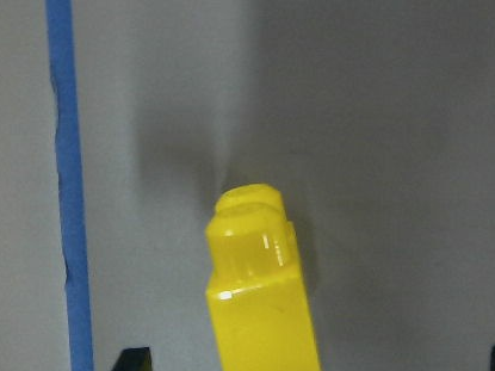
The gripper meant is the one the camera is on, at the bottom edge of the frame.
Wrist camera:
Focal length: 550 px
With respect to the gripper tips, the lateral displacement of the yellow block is 21 mm to the left.
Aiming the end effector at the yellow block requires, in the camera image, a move up.
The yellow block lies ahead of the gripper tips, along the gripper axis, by 17 mm.
